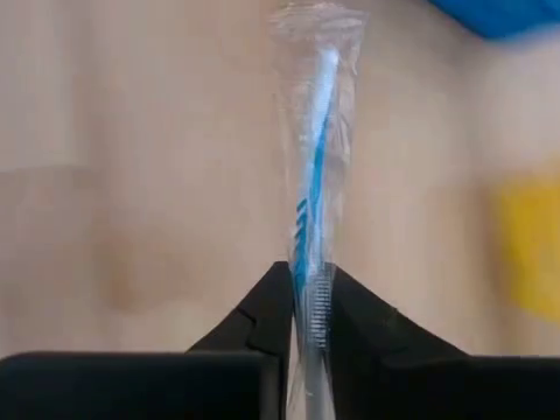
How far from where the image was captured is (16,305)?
0.168m

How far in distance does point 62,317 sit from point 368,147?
0.621ft

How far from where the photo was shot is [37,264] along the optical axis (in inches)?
6.79

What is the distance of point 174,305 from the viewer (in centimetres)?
19.0

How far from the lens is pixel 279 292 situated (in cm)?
8.3

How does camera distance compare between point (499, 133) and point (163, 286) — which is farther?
point (499, 133)

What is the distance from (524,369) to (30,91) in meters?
0.213

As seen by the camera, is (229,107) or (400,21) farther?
(400,21)

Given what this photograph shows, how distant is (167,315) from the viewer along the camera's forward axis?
0.618ft

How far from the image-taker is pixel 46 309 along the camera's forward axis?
172 mm

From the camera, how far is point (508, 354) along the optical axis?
25.6 cm

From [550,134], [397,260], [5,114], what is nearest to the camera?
[5,114]

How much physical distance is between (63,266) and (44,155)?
0.053 meters

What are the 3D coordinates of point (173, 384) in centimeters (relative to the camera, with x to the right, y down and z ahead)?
(-1.0, 1.6, 3.4)

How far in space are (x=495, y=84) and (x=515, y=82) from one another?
0.020 meters

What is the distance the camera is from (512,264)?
264 millimetres

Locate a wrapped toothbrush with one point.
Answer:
(312, 175)

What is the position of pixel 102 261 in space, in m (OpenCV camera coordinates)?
(-0.086, 0.025, 0.181)
